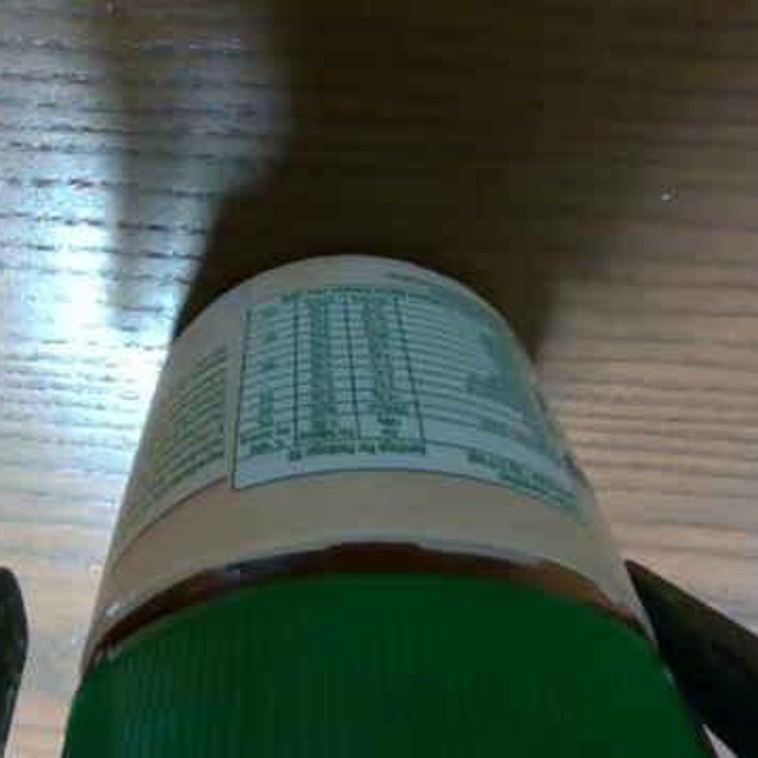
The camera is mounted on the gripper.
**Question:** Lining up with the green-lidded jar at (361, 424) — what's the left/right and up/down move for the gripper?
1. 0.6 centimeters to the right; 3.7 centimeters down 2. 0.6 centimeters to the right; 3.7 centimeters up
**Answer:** 2

